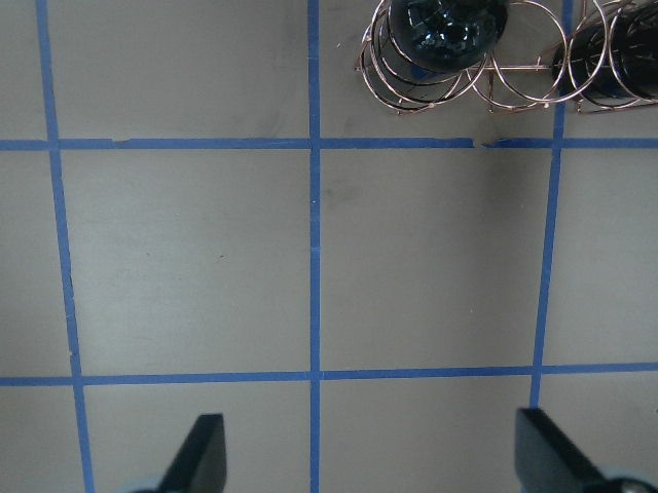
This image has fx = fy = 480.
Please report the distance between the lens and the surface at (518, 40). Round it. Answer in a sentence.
The z-distance from the camera to the surface at (518, 40) is 0.44 m.
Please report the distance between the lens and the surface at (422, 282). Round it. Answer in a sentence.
The z-distance from the camera to the surface at (422, 282) is 0.49 m.
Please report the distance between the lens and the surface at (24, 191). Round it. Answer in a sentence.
The z-distance from the camera to the surface at (24, 191) is 0.45 m.
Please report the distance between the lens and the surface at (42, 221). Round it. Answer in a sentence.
The z-distance from the camera to the surface at (42, 221) is 0.46 m.
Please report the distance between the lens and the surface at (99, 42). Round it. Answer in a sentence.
The z-distance from the camera to the surface at (99, 42) is 0.43 m.
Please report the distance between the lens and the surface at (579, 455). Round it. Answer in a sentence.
The z-distance from the camera to the surface at (579, 455) is 0.12 m.
